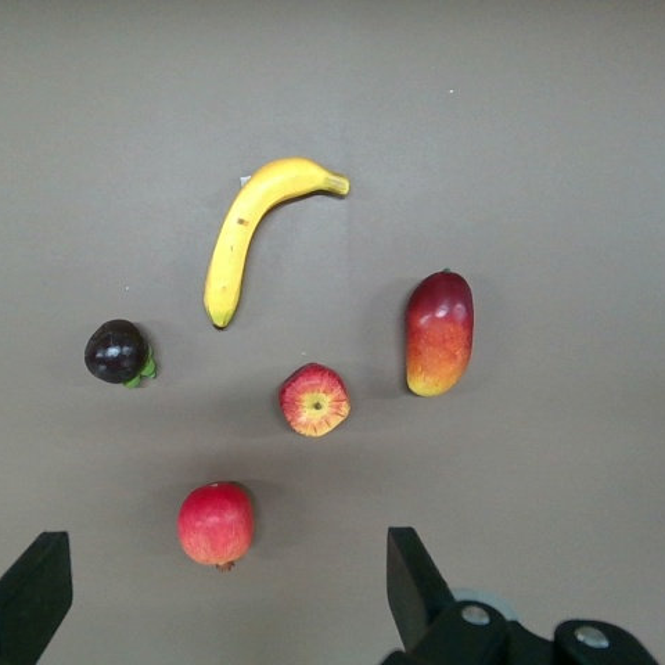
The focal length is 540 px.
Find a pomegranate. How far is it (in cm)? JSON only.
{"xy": [216, 511], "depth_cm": 51.4}
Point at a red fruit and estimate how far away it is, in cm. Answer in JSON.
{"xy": [315, 405], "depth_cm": 49.7}
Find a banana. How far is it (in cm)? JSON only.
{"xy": [287, 179], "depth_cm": 50.2}
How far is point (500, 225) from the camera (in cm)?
53.6
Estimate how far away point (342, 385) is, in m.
0.51
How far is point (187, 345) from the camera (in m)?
0.56
